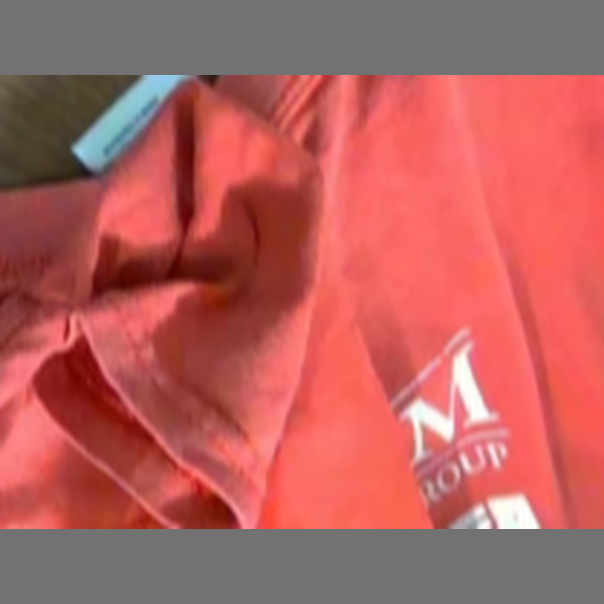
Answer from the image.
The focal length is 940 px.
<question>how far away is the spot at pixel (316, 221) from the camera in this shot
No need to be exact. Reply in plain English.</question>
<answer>Estimated at 21 centimeters.</answer>
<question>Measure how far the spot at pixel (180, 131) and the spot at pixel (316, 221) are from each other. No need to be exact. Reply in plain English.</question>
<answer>That's roughly 4 centimeters.</answer>
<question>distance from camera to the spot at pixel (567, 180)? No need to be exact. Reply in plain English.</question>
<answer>27 centimeters or so.</answer>
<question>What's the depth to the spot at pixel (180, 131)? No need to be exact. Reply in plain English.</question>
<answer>The spot at pixel (180, 131) sits about 20 centimeters away.</answer>
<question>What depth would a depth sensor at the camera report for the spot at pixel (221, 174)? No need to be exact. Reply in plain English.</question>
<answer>Close to 21 centimeters.</answer>
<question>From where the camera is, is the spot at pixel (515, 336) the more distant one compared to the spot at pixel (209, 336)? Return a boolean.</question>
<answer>true</answer>
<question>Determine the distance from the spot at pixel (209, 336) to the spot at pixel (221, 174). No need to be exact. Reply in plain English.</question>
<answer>They're about 4 centimeters apart.</answer>
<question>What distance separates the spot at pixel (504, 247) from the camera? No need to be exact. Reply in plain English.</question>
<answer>The spot at pixel (504, 247) sits about 27 centimeters away.</answer>
